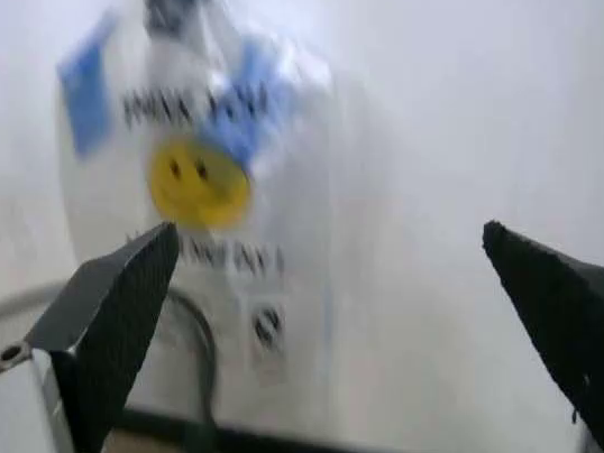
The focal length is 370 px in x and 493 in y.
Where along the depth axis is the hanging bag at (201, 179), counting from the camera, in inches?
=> 17.5 inches
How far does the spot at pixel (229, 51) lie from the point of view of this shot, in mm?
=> 415 millimetres
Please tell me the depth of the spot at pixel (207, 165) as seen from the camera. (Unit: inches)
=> 17.3 inches
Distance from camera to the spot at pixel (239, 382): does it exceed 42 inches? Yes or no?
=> no
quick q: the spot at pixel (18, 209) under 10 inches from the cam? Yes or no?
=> no
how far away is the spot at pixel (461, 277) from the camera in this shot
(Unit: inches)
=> 17.7 inches
